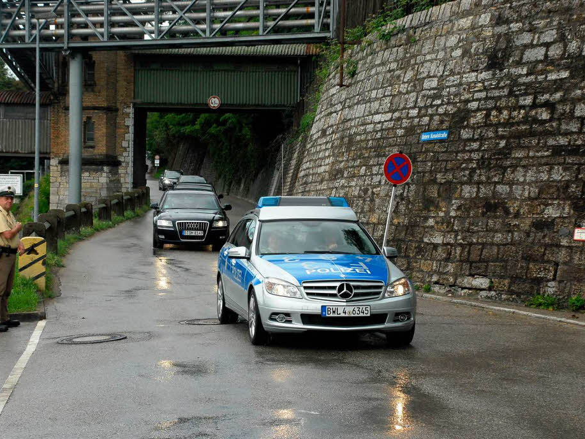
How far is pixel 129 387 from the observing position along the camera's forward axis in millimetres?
6938

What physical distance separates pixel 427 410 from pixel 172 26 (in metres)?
31.4

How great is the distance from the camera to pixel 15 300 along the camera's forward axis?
464 inches

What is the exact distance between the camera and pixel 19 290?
12504 millimetres

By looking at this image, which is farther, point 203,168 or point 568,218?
point 203,168

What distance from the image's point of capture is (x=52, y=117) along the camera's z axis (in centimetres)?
4364

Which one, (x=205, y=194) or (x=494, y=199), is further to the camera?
(x=205, y=194)

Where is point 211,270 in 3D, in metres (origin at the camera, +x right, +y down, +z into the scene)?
(-1.81, 1.15, 17.95)

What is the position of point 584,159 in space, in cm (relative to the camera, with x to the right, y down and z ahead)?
(474, -97, 1315)

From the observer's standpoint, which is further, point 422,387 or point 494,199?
point 494,199

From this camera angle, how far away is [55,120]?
1713 inches

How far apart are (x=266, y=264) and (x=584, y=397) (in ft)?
12.9

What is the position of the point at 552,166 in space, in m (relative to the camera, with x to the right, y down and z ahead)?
(4.36, -0.89, 13.56)

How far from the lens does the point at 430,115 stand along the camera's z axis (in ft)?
54.5

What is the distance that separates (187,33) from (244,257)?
132ft

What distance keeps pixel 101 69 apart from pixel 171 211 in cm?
2253

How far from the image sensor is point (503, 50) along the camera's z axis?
50.5ft

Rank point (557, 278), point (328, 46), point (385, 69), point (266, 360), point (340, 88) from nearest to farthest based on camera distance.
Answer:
point (266, 360)
point (557, 278)
point (385, 69)
point (340, 88)
point (328, 46)

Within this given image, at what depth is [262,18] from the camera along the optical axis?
34.6 m

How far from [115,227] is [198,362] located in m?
22.3

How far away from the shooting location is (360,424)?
572 centimetres

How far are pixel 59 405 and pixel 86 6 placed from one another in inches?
1353

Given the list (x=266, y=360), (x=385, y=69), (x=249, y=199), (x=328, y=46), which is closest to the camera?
(x=266, y=360)
